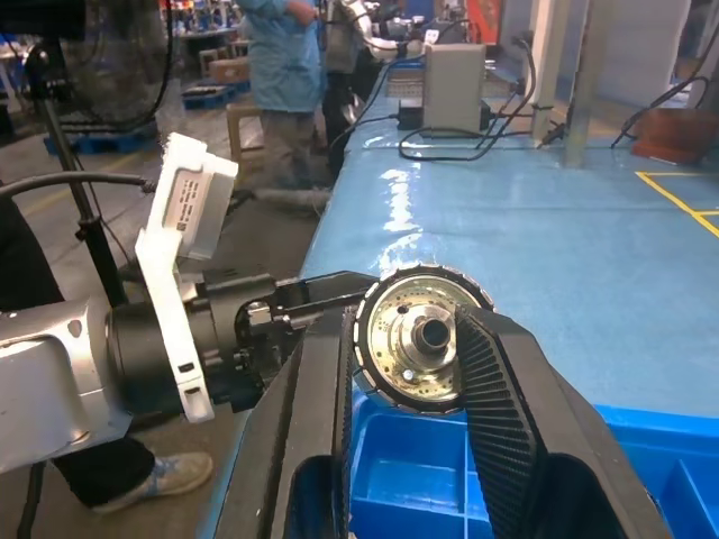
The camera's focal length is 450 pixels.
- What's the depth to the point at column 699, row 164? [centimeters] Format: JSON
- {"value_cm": 72.4}
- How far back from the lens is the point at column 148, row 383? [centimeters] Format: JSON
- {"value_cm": 17.0}
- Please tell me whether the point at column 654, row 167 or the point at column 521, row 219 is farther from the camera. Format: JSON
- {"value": "point at column 654, row 167"}
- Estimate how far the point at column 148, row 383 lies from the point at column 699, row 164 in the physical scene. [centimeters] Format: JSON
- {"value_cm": 88.3}
